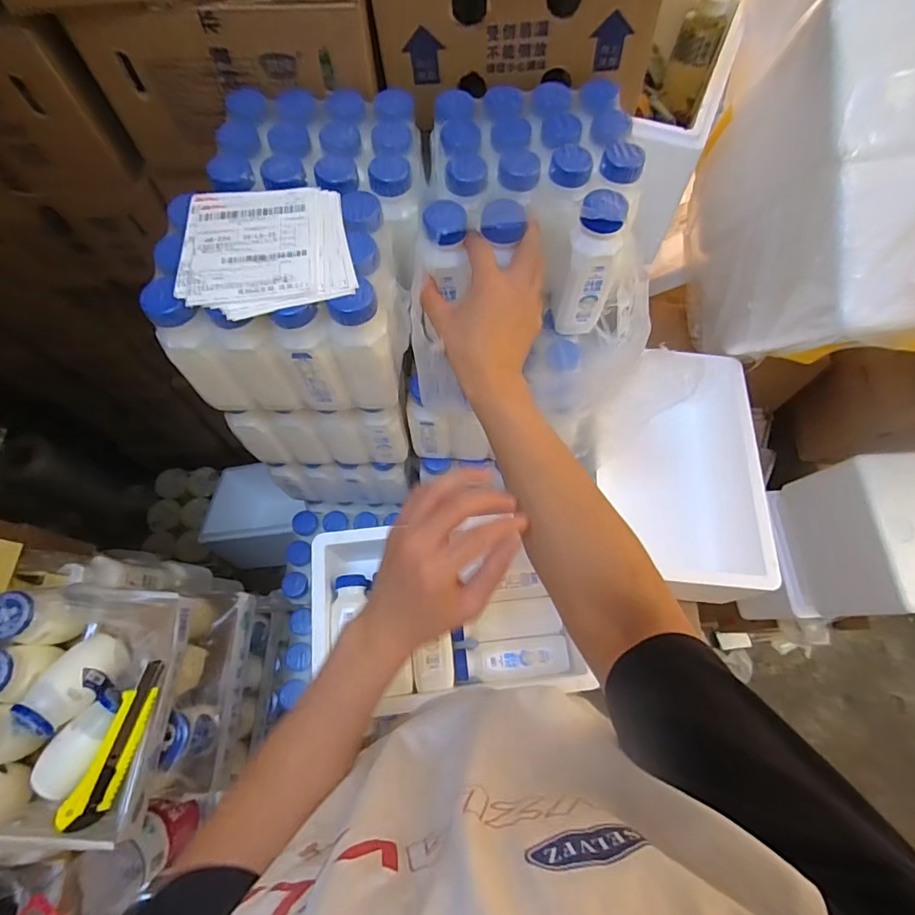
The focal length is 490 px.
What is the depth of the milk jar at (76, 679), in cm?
53.2
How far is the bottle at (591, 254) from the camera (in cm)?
48.9
